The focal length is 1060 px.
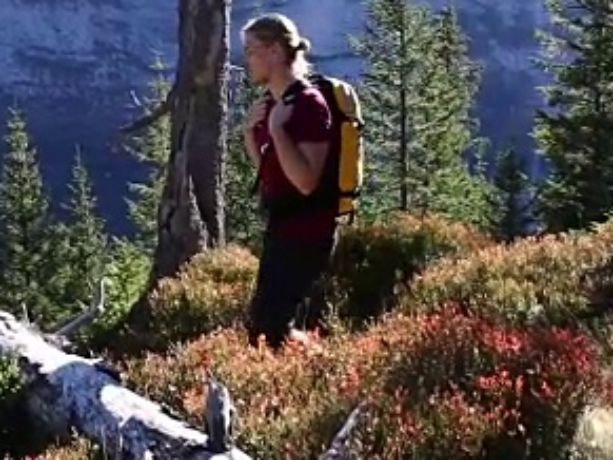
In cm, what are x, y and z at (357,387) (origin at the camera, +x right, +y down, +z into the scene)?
(26, 81, 552)

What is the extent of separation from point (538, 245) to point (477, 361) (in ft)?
16.2

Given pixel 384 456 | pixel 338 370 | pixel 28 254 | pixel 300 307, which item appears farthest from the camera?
pixel 28 254

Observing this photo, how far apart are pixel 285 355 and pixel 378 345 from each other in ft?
1.85

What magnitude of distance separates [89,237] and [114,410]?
43.0m

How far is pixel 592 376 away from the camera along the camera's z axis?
214 inches

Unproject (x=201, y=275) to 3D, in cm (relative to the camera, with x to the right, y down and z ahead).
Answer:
(-112, 48, 1114)

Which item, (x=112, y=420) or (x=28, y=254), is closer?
(x=112, y=420)

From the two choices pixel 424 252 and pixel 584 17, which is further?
pixel 584 17

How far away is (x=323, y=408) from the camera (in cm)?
538

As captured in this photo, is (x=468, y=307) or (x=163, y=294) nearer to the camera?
(x=468, y=307)

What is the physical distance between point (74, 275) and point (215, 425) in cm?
3844

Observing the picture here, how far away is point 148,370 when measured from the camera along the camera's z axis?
711 centimetres

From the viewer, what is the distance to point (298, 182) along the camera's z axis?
622 centimetres

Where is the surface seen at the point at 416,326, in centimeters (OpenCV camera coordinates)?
(68, 60, 669)

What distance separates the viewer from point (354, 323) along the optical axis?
9.22 metres

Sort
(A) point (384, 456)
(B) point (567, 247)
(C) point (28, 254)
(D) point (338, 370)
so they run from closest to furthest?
(A) point (384, 456) → (D) point (338, 370) → (B) point (567, 247) → (C) point (28, 254)

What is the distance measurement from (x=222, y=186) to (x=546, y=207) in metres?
14.9

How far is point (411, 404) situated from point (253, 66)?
2313 millimetres

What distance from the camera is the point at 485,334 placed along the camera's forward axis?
235 inches

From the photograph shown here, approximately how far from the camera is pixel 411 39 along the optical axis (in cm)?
3099

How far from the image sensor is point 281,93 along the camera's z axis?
249 inches

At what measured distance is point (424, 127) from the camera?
1259 inches
